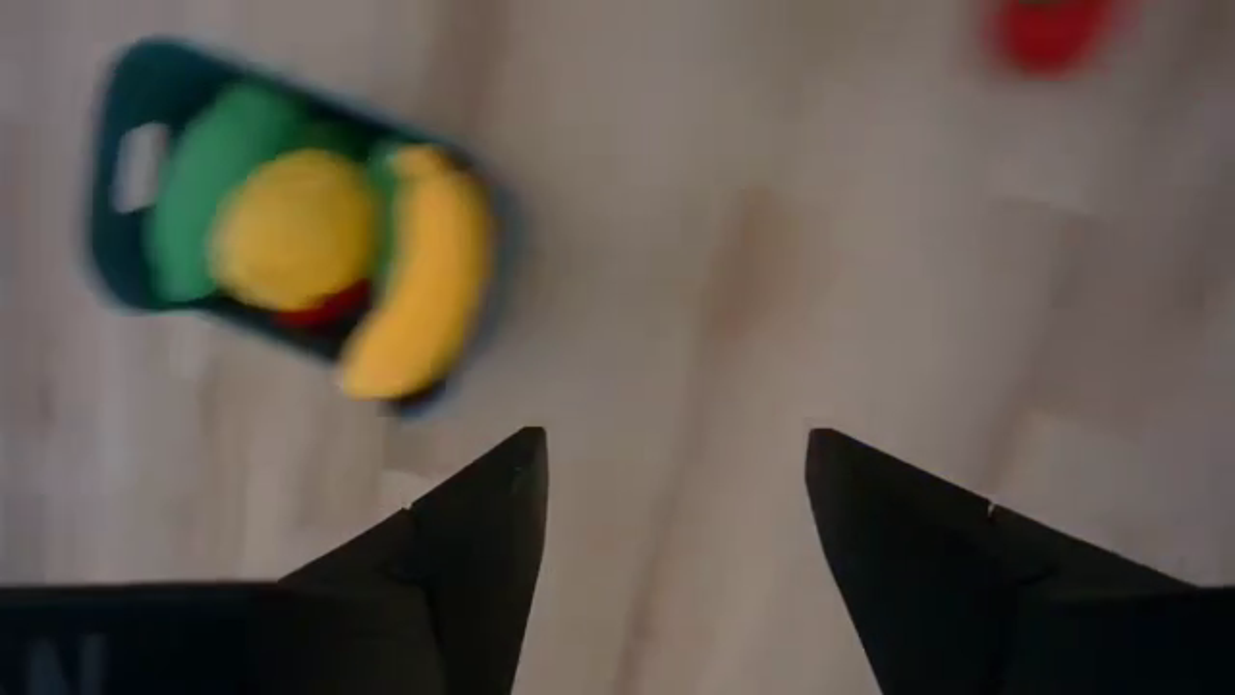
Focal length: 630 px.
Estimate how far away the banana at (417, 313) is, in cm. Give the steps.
True size ≈ 8.8 cm
Endpoints: (398, 400), (452, 159)
Apparent size = sqrt((452 - 398)^2 + (400 - 159)^2) = 247 px
Distance = focal length * true size / apparent size = 630 * 8.8 / 247 = 22.4 cm
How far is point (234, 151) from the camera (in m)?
0.23
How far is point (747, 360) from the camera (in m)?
0.27
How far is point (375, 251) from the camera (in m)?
0.22
